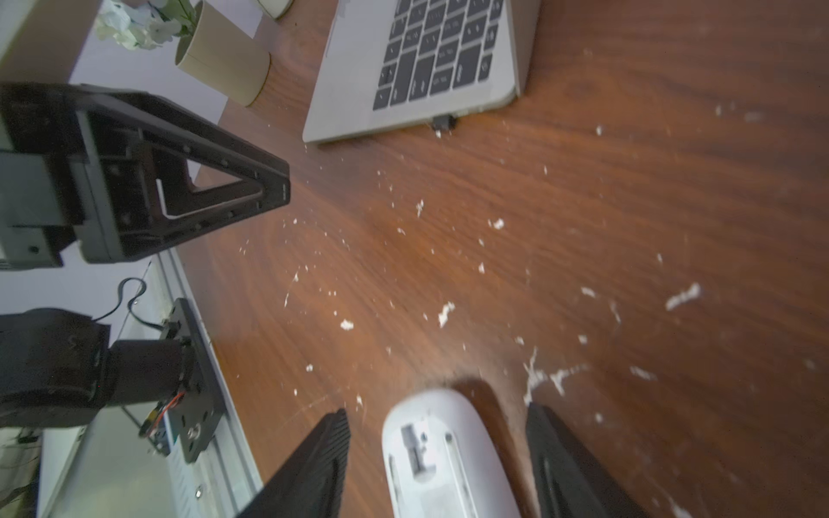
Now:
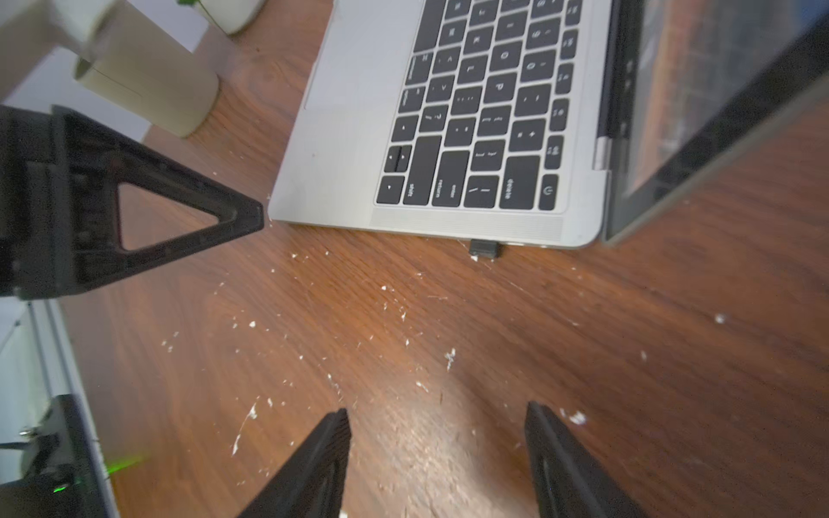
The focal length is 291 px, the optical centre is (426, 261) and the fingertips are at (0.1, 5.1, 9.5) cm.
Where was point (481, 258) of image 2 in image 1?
[442, 133]
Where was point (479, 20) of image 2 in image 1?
out of view
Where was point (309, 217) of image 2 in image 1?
[329, 133]
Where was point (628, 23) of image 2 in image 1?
out of view
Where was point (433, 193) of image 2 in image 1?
[409, 92]
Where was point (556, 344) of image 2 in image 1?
[488, 178]
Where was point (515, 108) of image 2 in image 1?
[467, 12]
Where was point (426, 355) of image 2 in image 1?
[405, 210]
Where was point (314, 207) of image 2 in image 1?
[332, 126]
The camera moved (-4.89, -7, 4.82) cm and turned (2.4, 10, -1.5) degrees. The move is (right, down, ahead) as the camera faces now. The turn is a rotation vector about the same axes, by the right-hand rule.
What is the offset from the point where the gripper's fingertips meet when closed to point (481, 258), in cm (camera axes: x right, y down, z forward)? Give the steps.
Same point in image 1: (442, 133)
Lens distortion: small, but non-square pixels can throw off triangulation
Depth ≈ 14.8 cm
Right of the camera = (x − centre x) × depth / focal length = (481 − 426) × 14.8 / 291 = 2.8 cm
Down from the camera = (y − centre y) × depth / focal length = (258 − 261) × 14.8 / 291 = -0.2 cm
From the fingertips = (right, down, depth) − fingertips = (2.8, -0.2, 14.8) − (0.1, 5.1, 9.5) = (2.7, -5.3, 5.3) cm
Would closing now pinch that exact spot? no
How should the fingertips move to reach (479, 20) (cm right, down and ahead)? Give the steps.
Same point in image 1: out of view, so can't triangulate
Depth ≈ 17.2 cm
Right of the camera ≈ 3.1 cm
Down from the camera ≈ -13.3 cm
From the fingertips = (right, down, depth) − fingertips = (3.1, -13.3, 17.2) − (0.1, 5.1, 9.5) = (3.0, -18.4, 7.7) cm
Would closing now pinch that exact spot? no
